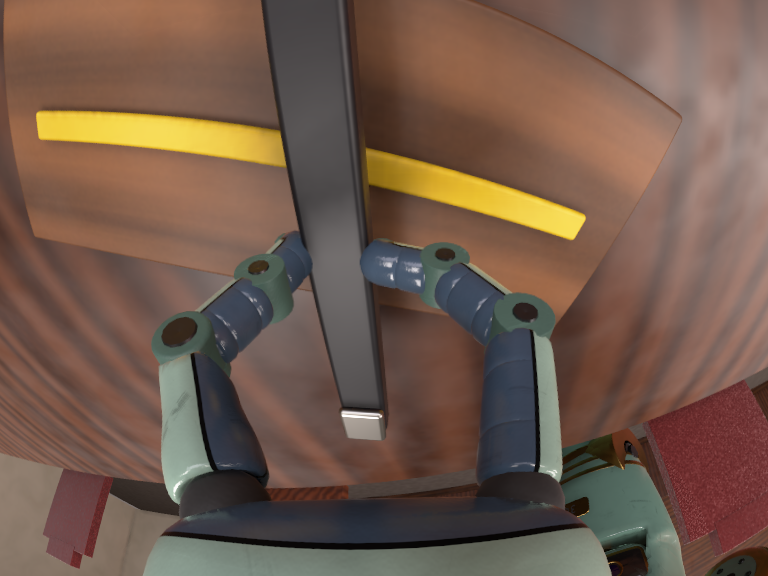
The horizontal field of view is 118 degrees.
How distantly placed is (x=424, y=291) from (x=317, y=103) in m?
0.045

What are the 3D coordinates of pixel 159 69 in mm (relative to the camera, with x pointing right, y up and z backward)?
(-59, 57, -73)

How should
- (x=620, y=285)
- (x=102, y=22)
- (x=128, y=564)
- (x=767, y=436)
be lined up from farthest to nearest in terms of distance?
1. (x=128, y=564)
2. (x=767, y=436)
3. (x=620, y=285)
4. (x=102, y=22)

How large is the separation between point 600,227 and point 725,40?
0.092 metres

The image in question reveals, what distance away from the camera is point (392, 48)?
0.076 meters

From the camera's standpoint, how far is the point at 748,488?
58.3cm

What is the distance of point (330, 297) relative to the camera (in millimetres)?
94

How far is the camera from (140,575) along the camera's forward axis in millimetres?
2930

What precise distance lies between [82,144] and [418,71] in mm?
103

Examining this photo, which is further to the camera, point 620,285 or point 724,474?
point 724,474

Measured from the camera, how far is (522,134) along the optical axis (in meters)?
0.090

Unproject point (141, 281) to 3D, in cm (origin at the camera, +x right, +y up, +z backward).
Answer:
(-10.5, 0.3, -13.8)

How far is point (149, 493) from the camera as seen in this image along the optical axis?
9.739 ft

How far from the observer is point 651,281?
14.4 centimetres

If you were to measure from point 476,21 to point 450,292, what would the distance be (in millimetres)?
65

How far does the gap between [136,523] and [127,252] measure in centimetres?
567.5

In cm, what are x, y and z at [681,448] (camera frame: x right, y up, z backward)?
(87.3, -47.1, -77.5)

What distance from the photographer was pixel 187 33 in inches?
2.69

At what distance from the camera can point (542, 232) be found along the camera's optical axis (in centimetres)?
11.1

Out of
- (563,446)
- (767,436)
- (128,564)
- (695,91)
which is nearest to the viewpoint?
(695,91)

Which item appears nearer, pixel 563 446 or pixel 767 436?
pixel 563 446

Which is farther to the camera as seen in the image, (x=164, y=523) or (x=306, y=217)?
(x=164, y=523)
